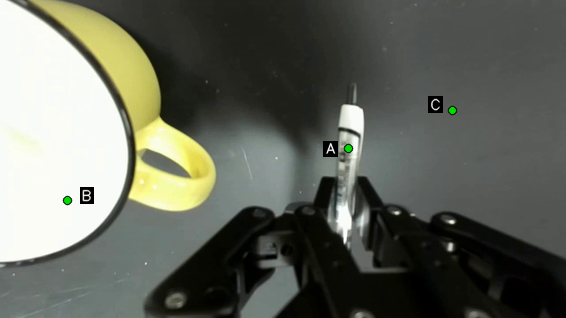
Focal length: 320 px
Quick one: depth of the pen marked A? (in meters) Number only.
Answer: 0.158
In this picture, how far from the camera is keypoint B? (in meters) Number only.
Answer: 0.112
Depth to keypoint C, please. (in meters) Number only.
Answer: 0.222
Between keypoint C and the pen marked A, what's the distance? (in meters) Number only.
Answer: 0.109
